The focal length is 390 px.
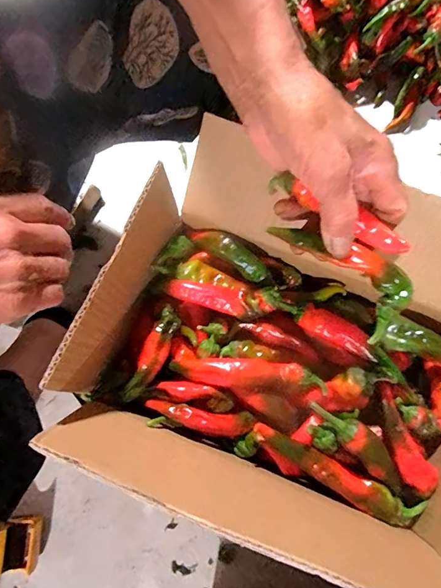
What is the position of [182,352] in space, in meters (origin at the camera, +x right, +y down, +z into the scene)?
(-0.033, 0.051, 0.346)

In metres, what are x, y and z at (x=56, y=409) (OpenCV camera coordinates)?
(-0.249, 0.175, 0.602)

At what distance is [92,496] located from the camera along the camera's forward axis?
22.85 inches

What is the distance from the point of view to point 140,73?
337 mm

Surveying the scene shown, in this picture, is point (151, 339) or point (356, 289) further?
point (356, 289)

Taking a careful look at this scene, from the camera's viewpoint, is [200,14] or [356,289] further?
[356,289]

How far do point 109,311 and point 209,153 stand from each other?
16.4cm

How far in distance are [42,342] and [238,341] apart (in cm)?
31.5

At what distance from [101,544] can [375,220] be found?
56.6 centimetres

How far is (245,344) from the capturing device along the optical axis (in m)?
0.341

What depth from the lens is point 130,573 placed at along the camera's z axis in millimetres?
551

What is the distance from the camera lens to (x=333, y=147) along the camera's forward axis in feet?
0.729

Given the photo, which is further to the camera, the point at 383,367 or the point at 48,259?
the point at 383,367

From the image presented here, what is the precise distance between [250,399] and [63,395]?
1.317ft

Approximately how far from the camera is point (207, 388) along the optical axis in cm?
32.2

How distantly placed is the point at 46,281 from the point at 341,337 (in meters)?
0.232

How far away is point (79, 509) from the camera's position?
57.2cm

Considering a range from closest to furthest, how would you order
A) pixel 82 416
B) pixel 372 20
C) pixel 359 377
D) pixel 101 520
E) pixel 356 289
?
pixel 82 416, pixel 359 377, pixel 356 289, pixel 101 520, pixel 372 20

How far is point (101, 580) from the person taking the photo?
54.8 centimetres

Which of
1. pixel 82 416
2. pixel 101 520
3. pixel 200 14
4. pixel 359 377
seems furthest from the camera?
pixel 101 520

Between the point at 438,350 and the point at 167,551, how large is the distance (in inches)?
18.48

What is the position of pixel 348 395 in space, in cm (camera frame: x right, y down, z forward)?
(10.3, 8.1, 31.5)

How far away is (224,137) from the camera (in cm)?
31.3
